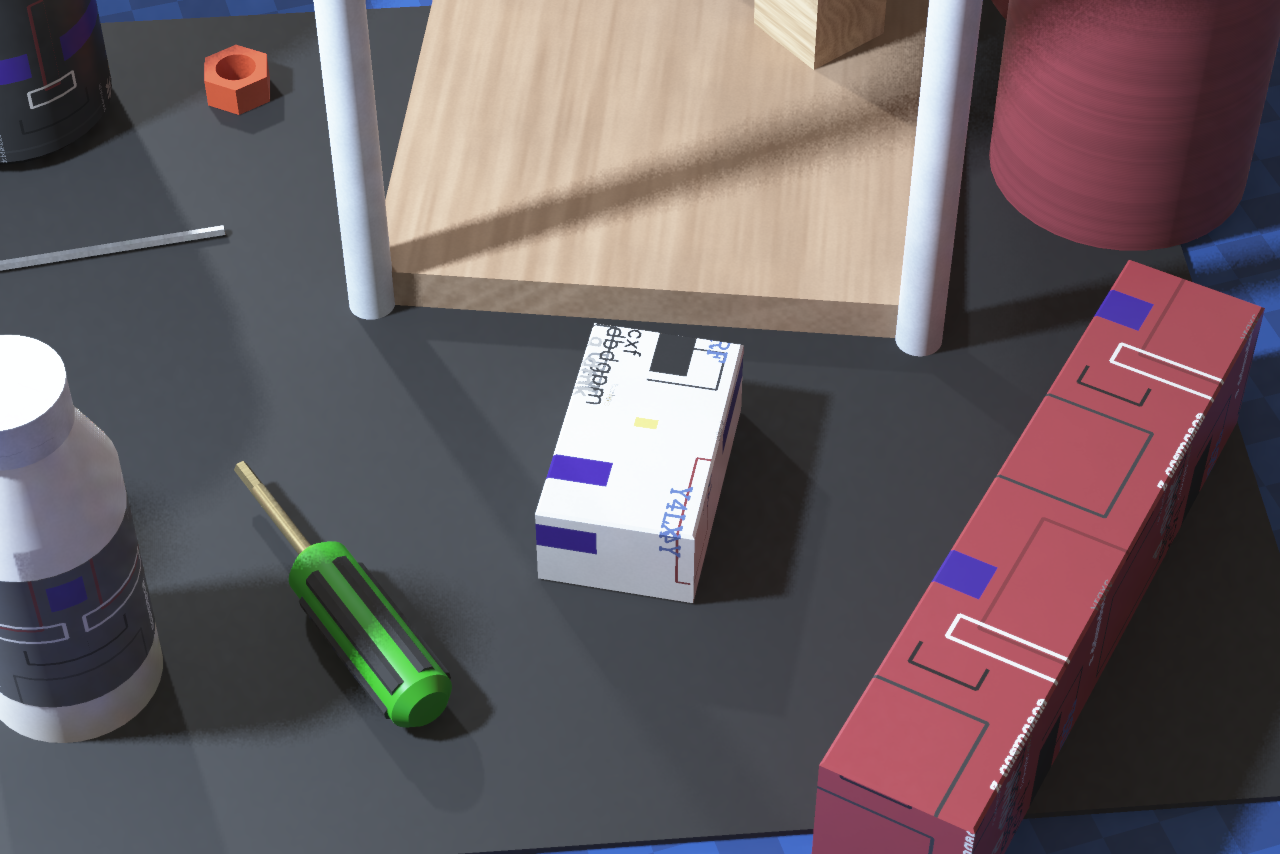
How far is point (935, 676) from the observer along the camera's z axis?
23.93 inches

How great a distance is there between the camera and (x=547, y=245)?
754 mm

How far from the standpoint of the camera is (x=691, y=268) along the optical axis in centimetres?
74.8

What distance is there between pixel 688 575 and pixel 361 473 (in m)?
0.10

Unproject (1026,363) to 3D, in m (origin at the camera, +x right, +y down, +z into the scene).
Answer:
(0.109, -0.018, 0.740)

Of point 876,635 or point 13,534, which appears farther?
point 876,635

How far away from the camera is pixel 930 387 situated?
2.408 feet

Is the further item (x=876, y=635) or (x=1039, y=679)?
(x=876, y=635)

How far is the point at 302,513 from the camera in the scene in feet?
2.31

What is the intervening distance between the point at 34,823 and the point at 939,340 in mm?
282

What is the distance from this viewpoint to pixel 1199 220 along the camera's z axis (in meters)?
0.77

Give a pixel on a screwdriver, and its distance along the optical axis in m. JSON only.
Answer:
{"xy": [361, 622], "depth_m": 0.655}

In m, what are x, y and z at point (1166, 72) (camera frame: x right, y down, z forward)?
(0.145, -0.098, 0.722)

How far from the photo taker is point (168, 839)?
0.63m

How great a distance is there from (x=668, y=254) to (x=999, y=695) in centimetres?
20.0

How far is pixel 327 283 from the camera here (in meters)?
0.76

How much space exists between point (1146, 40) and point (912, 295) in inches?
3.70

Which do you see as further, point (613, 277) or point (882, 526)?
point (613, 277)
